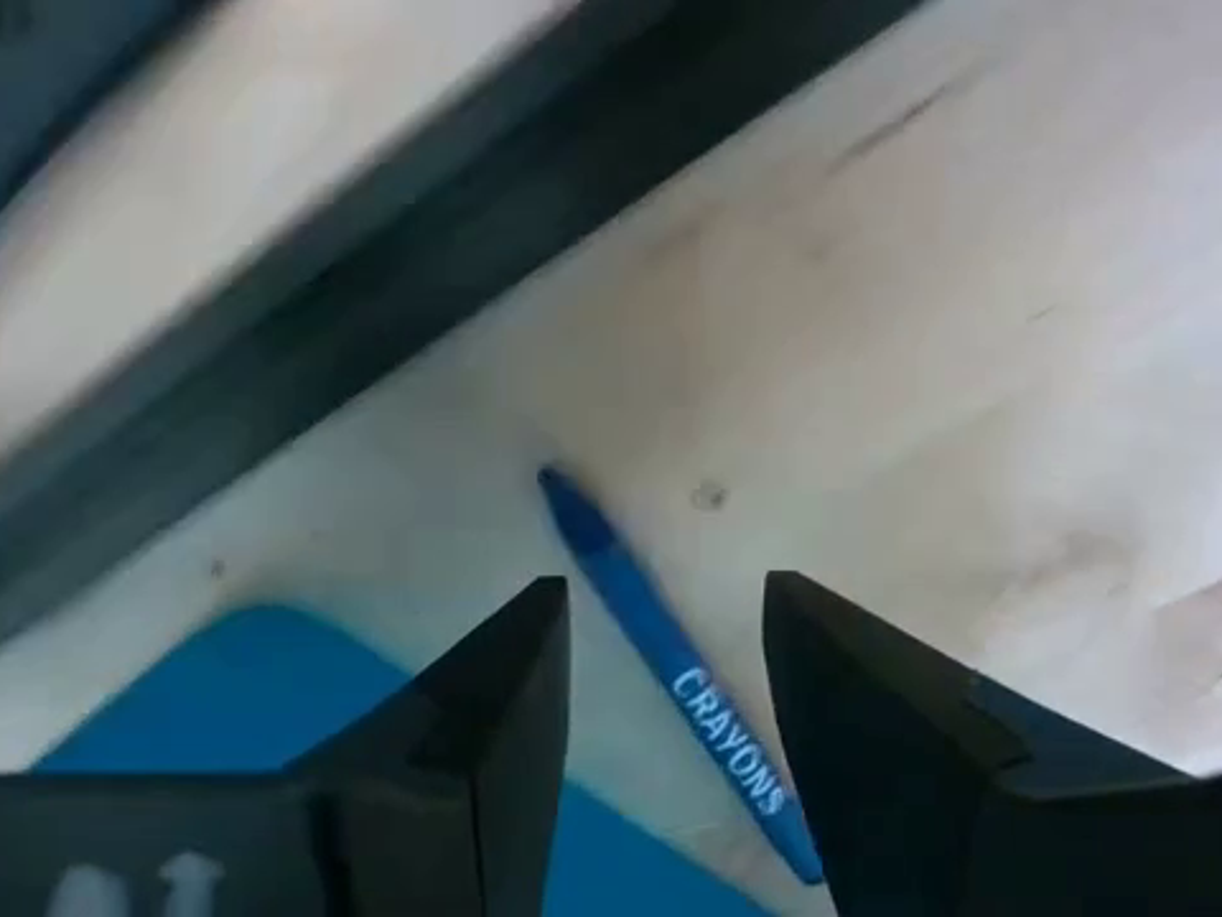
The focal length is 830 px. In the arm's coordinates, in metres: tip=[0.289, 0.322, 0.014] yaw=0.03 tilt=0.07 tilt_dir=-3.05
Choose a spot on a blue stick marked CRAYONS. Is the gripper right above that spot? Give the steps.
Blue stick marked CRAYONS: pixel (640, 625)
Spot straight below the gripper: (661, 572)
Offset right in the picture ≈ -0.003 m
Offset up in the picture ≈ -0.007 m
Picture right, in the arm's axes = (cos(yaw), sin(yaw)) = (cos(0.03), sin(0.03)) = (1.000, 0.030)
Picture up, in the arm's axes = (-sin(yaw), cos(yaw)) = (-0.030, 1.000)
Move = offset right × picture right + offset up × picture up = -0.003 × (1.000, 0.030) + (-0.007) × (-0.030, 1.000) = (-0.003, -0.007) m
Goal = tip + move = (0.289, 0.322) + (-0.003, -0.007) = (0.286, 0.315) m
Length of the move = √((-0.003)² + (-0.007)²) = 0.008 m
Lined up (within 0.02 m)? 0.008 < 0.02, so yes
